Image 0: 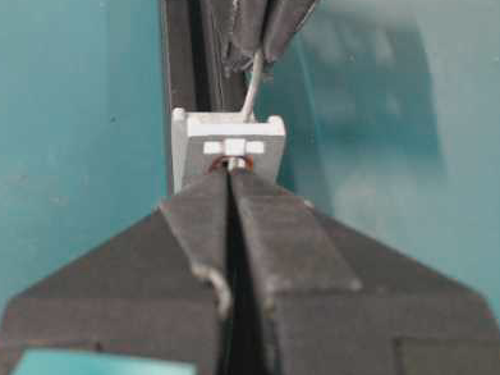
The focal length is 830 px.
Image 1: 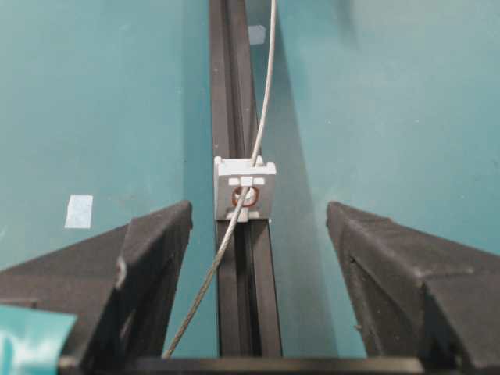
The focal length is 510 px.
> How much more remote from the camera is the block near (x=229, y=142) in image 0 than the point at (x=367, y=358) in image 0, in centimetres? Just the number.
9.3
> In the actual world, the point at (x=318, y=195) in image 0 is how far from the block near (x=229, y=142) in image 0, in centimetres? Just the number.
6.6
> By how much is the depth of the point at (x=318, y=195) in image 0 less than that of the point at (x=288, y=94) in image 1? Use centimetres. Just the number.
5.3
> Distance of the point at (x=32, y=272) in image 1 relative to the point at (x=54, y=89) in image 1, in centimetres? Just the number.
20.9
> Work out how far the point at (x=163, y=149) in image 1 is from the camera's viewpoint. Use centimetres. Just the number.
25.1
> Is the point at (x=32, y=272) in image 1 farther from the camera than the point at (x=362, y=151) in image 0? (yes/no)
No
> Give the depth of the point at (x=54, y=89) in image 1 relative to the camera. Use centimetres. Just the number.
27.1
